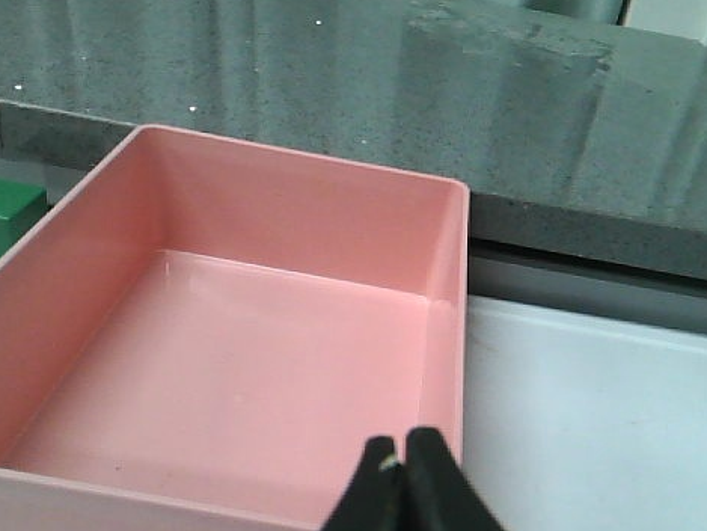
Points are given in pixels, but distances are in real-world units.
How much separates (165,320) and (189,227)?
0.301 ft

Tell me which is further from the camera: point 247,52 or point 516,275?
point 247,52

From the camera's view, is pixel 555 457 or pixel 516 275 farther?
pixel 516 275

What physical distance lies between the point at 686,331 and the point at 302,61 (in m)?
0.43

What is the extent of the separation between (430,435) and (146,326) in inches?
16.63

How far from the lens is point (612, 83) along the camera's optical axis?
32.51 inches

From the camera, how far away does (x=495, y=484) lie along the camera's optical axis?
0.43m

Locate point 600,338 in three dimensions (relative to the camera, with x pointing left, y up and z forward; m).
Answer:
(-0.193, -0.057, 0.568)

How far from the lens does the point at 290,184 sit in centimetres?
54.5

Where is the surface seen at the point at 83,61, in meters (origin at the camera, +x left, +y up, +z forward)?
(0.225, 0.171, 0.646)

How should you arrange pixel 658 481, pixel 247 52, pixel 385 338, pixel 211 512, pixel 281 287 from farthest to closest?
pixel 247 52
pixel 281 287
pixel 385 338
pixel 658 481
pixel 211 512

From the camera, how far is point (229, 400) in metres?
0.46

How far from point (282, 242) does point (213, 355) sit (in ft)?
0.39

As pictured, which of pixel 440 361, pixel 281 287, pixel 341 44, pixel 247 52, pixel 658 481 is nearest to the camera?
pixel 440 361

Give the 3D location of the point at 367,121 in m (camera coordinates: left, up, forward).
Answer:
(-0.012, 0.121, 0.630)

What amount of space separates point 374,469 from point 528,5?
43.55 inches

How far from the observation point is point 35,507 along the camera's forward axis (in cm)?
28.5

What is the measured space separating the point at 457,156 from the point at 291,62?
0.735 feet

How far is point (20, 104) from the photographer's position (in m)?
0.56

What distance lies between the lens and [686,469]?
18.06 inches

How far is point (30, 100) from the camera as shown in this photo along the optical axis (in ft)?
1.85

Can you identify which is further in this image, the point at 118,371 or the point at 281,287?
the point at 281,287

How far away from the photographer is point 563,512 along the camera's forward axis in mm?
420
